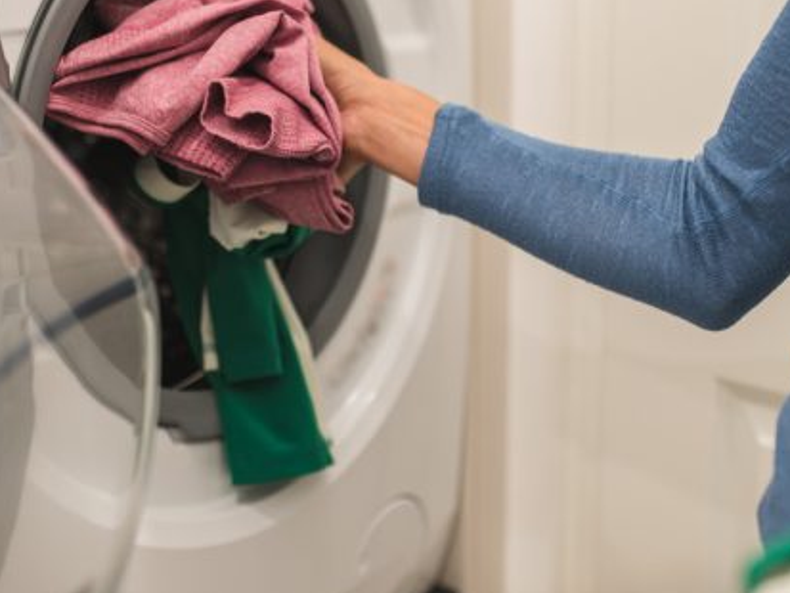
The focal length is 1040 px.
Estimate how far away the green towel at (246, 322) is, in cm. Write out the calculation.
Edges: (152, 158), (257, 487)
Real size ≈ 27.3 cm
Size in the image = √((257 - 152)² + (487 - 158)²) = 345 px
Distance = focal length · real size / size in the image = 1040 · 27.3 / 345 = 82.3 cm
